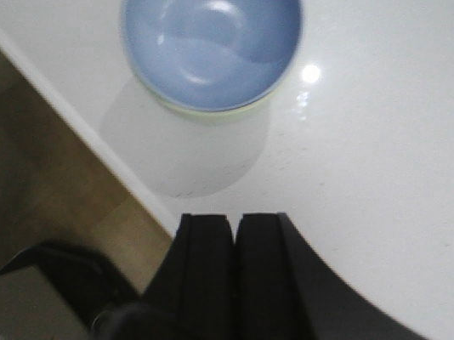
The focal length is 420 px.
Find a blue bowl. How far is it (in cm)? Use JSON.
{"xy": [211, 14], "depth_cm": 36.3}
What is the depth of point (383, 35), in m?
0.401
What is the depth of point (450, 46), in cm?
39.9
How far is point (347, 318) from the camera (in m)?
0.073
